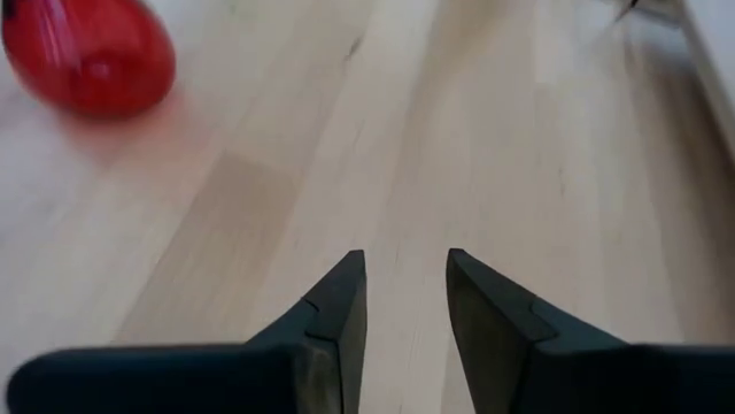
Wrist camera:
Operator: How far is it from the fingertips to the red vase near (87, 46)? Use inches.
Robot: about 7.0 in
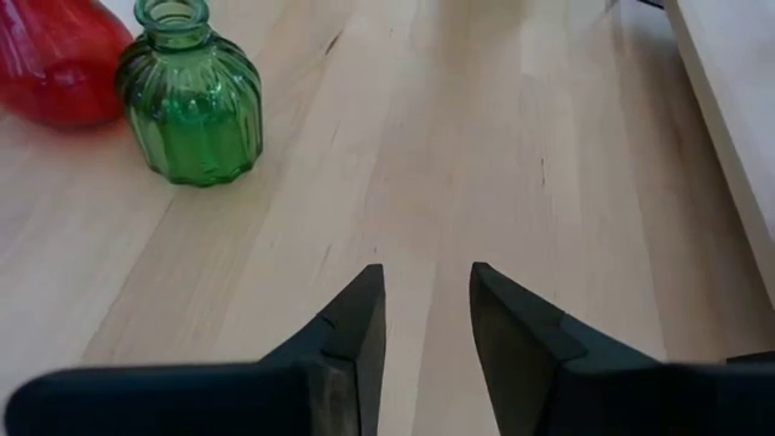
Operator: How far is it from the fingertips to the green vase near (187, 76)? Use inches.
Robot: about 5.4 in
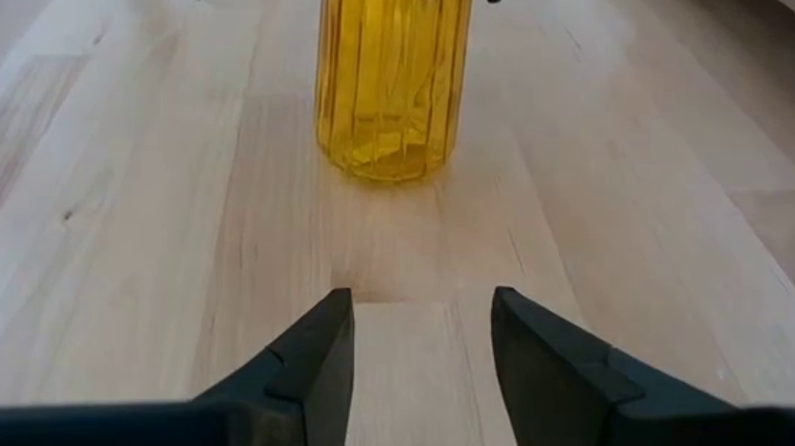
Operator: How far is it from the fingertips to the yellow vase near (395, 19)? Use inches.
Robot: about 4.6 in
